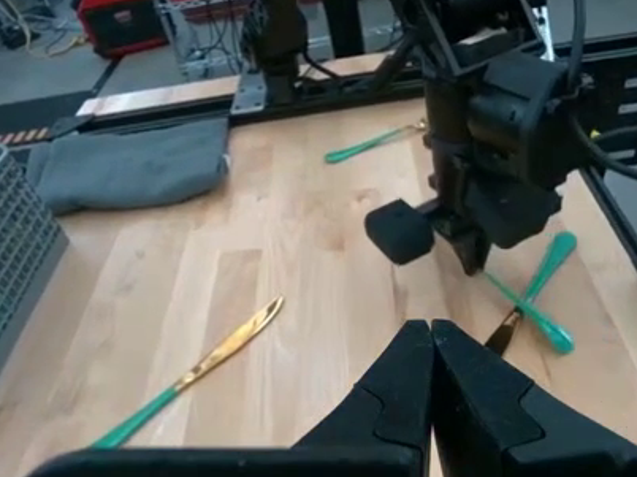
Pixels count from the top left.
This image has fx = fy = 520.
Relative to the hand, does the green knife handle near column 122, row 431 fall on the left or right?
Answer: left
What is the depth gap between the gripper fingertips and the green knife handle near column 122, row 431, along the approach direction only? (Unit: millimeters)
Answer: ~258 millimeters
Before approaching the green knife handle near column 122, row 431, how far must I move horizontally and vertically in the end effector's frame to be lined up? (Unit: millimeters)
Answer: left 227 millimeters, then down 228 millimeters
